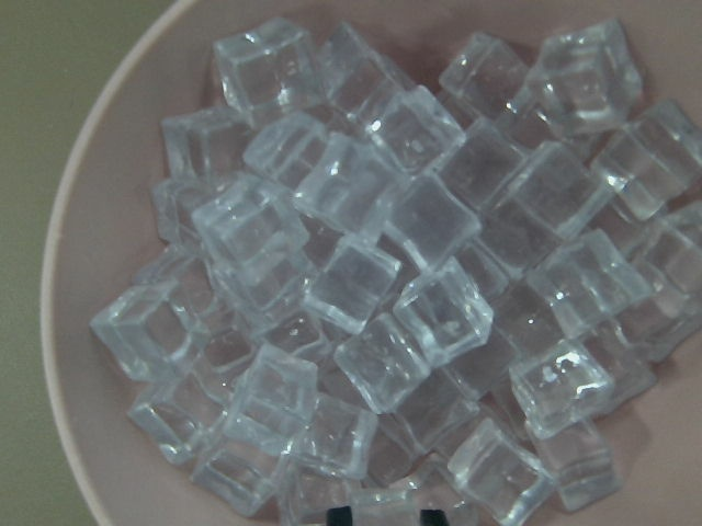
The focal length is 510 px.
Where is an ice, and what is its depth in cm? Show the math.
Position in the image: (267, 65)
Opposite edges: (224, 88), (313, 54)
Apparent span = √((313 − 224)² + (88 − 54)²) = 95 px
Real span ≈ 2.8 cm
Depth = focal length × real span / apparent span = 510 × 2.8 / 95 = 15.0 cm
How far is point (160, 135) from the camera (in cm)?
15.2
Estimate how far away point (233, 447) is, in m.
0.15
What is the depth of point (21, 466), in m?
0.24
